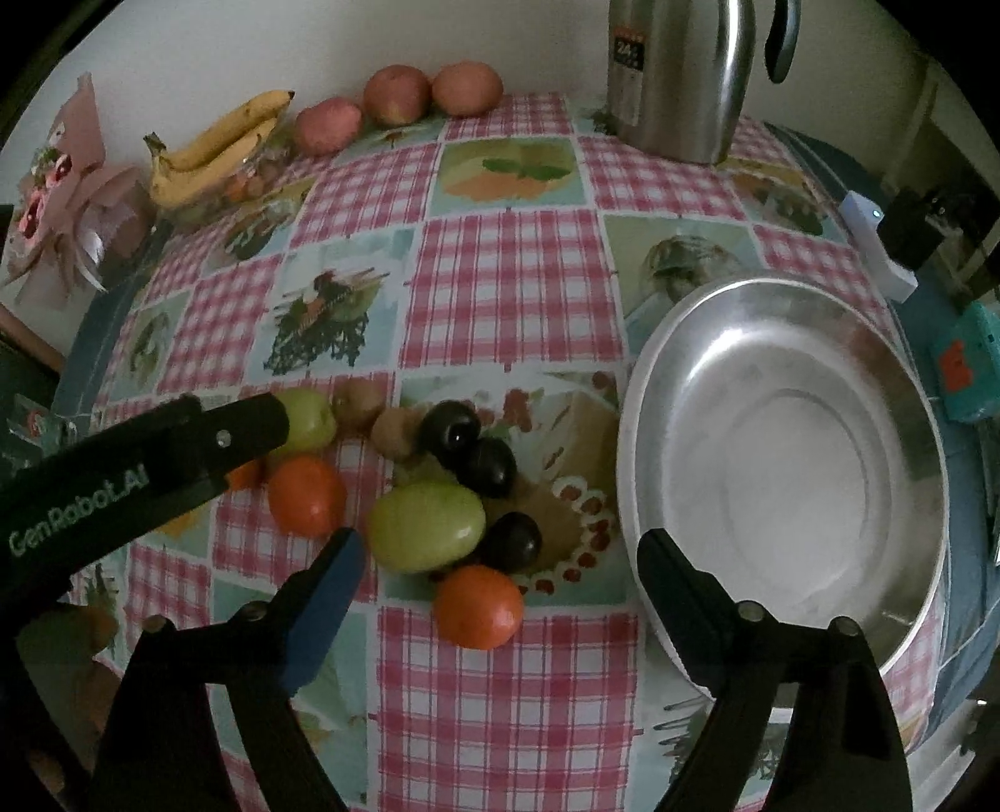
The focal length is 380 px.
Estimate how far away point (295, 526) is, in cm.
15.5
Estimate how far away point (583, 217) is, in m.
0.226
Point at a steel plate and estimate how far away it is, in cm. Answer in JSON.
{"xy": [782, 469], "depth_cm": 16.0}
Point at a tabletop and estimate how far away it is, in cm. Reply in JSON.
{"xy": [500, 300], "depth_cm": 21.0}
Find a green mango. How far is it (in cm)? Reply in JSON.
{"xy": [427, 526], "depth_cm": 14.3}
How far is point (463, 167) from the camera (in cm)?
25.8
